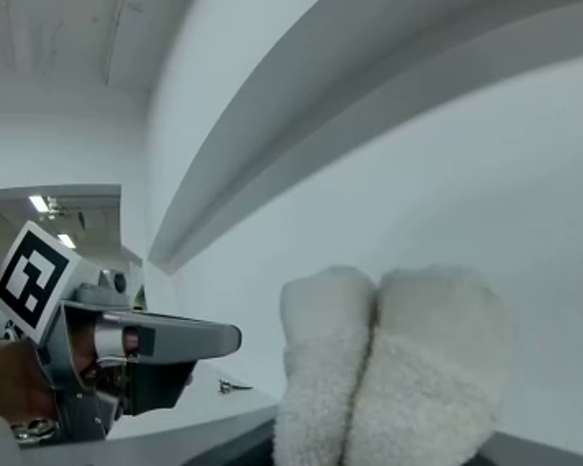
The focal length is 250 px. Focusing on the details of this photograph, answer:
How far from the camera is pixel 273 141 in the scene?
67.0cm

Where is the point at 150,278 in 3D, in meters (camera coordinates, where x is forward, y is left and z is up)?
(1.854, 1.109, -0.311)

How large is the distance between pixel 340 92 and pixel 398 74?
132 mm

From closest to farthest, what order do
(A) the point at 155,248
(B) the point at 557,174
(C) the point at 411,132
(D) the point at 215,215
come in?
(B) the point at 557,174
(C) the point at 411,132
(D) the point at 215,215
(A) the point at 155,248

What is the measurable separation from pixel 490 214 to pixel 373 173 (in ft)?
0.676

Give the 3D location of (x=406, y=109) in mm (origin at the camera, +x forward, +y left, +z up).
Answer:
(370, -177, 212)

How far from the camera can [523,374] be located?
19.8cm

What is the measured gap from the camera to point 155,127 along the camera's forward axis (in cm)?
155.9

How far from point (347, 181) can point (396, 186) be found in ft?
0.351

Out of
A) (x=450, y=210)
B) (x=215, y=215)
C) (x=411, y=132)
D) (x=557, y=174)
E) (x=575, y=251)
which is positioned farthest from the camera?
(x=215, y=215)

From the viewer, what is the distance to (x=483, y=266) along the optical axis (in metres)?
0.264

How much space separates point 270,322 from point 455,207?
1.856ft

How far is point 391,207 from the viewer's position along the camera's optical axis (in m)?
0.386

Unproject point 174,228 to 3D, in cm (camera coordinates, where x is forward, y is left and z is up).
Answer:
(128.4, 60.3, 3.4)

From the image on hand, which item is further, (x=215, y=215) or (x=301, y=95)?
(x=215, y=215)

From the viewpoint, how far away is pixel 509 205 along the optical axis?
243mm

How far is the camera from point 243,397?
73.3 cm

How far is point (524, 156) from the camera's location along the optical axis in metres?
0.230

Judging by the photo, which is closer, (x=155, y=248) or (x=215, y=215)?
(x=215, y=215)

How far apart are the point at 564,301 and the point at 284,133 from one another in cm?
65.1

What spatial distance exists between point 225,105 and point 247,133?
0.373ft

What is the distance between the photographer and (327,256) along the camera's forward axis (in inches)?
19.70
